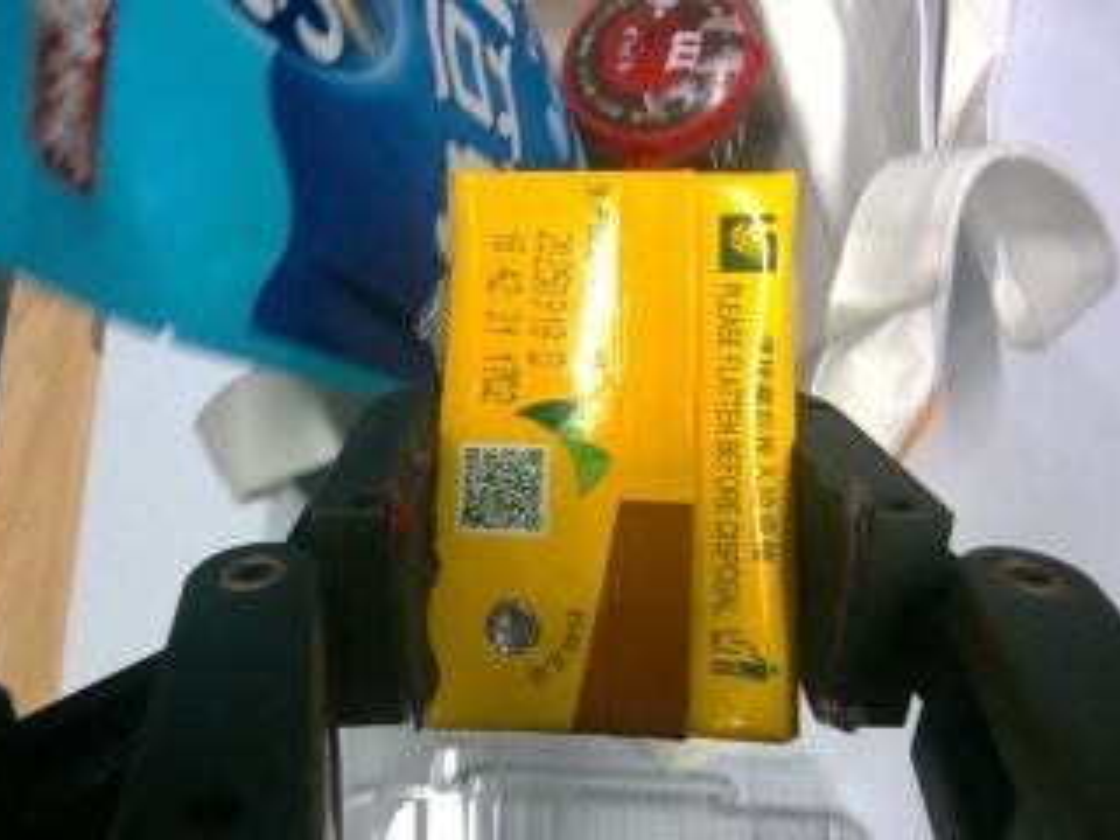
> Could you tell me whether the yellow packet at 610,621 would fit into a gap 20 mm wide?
no
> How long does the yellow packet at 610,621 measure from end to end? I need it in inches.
around 2.6 in
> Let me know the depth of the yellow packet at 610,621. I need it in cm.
around 8.9 cm
